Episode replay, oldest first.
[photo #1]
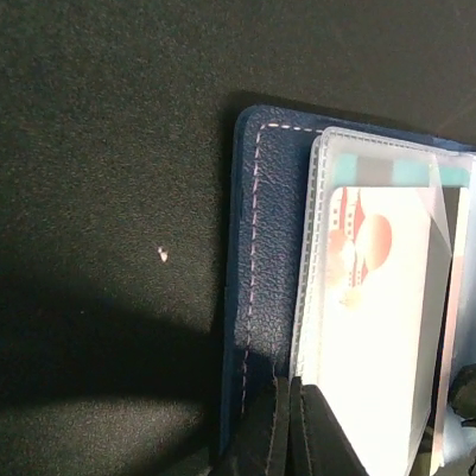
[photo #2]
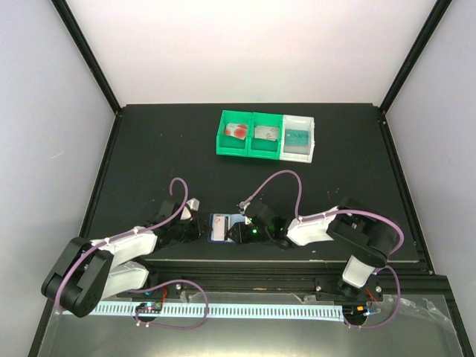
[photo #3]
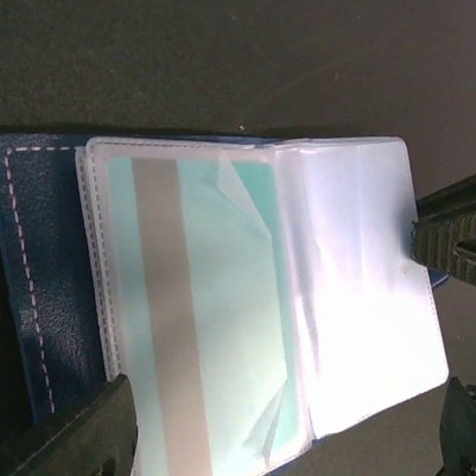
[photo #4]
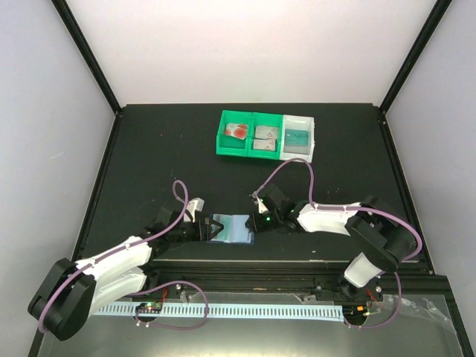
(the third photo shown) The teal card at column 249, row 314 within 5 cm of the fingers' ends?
yes
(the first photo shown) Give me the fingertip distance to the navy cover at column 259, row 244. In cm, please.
Something like 3.5 cm.
